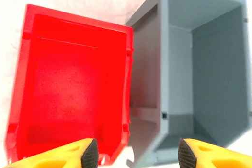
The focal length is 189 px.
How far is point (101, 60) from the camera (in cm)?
29.5
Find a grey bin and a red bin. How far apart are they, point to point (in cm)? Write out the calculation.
Grey bin: pixel (202, 68), depth ≈ 34.3 cm
Red bin: pixel (68, 86), depth ≈ 27.0 cm
Difference in the image plane ≈ 22.0 cm
Depth difference = 34.3 - 27.0 = 7.3 cm
Distance = sqrt(difference in the image plane^2 + depth difference^2) = sqrt(22.0^2 + 7.3^2) = 23.2 cm
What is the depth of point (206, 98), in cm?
33.0
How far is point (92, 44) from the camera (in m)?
0.281
